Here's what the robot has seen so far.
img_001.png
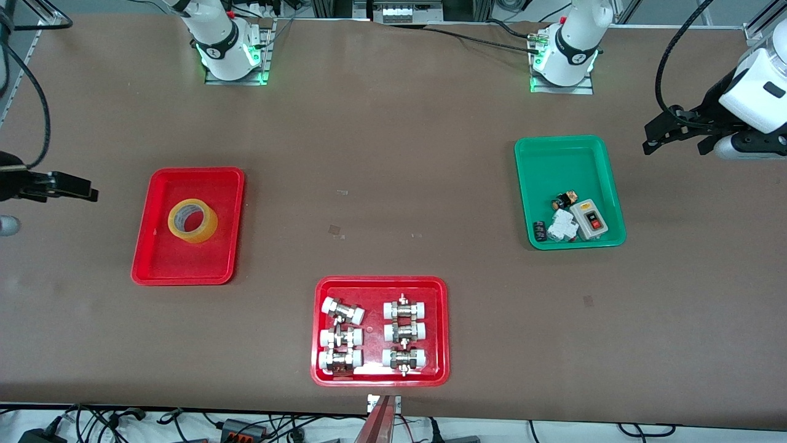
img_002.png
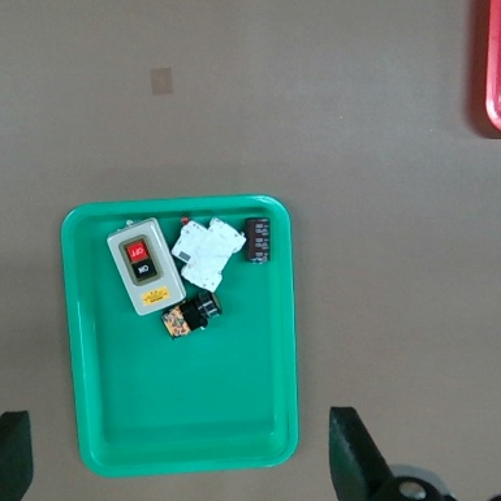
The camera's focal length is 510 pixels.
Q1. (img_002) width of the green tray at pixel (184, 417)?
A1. 26.6 cm.

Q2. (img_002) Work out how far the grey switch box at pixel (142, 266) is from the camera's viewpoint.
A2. 55.7 cm.

